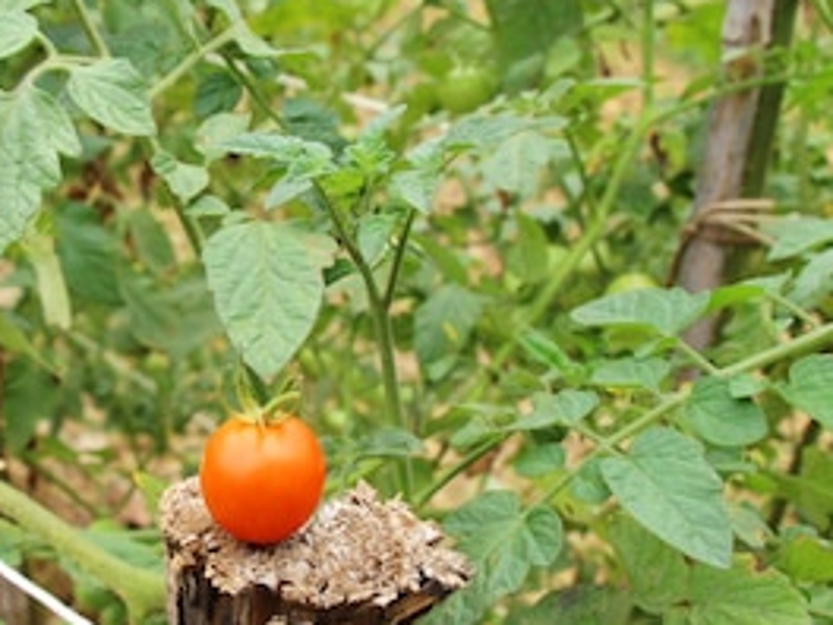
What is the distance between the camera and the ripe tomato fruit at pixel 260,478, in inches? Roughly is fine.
~22 inches
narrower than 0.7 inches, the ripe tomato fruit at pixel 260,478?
no
